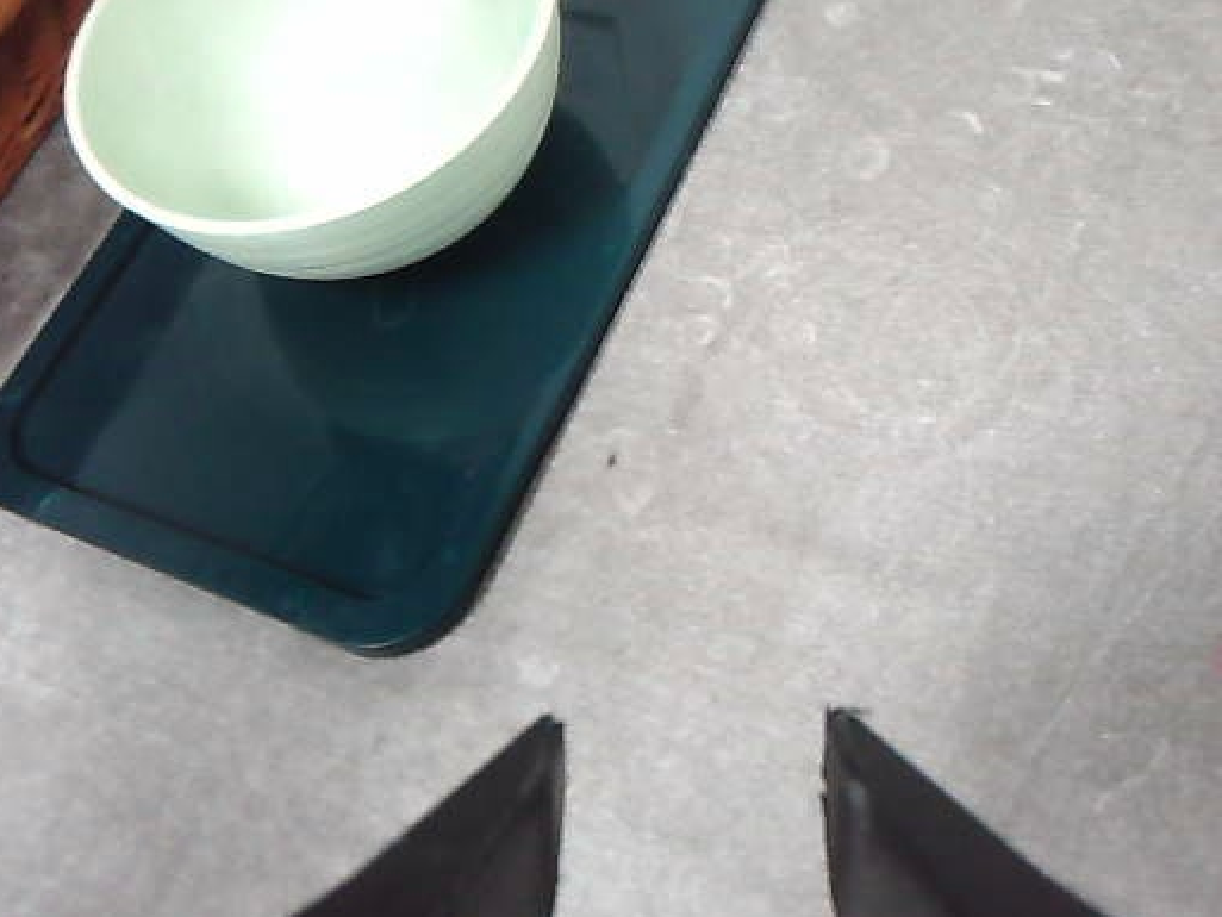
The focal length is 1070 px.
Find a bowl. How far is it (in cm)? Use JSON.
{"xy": [318, 98], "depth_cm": 33.0}
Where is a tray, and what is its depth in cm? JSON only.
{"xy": [318, 451], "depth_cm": 29.8}
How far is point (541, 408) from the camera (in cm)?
29.2
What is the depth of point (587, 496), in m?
0.29
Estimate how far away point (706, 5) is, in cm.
34.2
